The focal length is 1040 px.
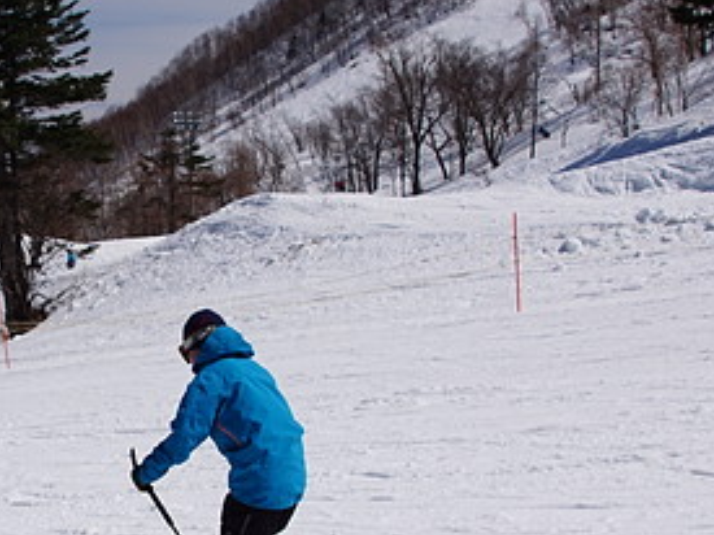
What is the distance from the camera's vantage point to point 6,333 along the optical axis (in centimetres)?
2667

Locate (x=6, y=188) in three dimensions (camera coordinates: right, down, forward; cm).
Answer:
(-937, -220, 2707)

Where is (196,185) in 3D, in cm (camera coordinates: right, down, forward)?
(-894, -455, 5756)

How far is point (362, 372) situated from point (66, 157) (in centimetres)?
1511

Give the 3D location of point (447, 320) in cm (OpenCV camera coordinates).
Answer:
(149, 95, 1901)

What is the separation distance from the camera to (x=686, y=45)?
6396 cm

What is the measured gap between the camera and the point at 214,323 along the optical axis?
5630mm

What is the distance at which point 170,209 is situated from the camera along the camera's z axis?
57.3m

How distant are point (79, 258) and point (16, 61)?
1182 cm

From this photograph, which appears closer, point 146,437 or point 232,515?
point 232,515

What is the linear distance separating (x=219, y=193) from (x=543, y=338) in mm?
46393

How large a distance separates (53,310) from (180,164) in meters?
29.5

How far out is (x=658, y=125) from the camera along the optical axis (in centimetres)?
4187

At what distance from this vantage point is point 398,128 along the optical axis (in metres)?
72.9

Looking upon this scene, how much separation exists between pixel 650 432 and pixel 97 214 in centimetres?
2117

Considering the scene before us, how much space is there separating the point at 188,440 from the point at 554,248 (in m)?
18.9

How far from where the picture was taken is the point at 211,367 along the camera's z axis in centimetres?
553

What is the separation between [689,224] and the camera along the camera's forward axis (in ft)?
75.9

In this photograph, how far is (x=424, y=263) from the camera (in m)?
25.2
